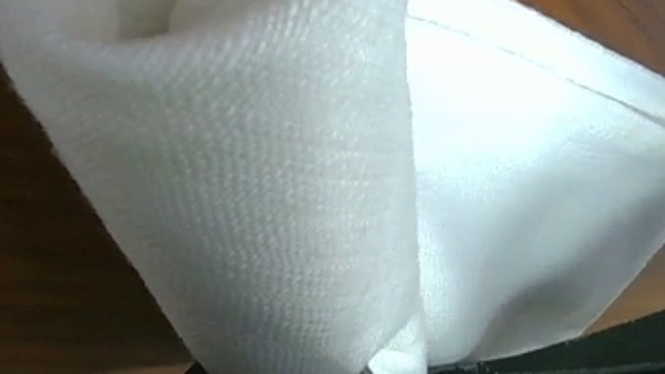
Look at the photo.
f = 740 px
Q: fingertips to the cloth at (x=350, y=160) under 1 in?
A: no
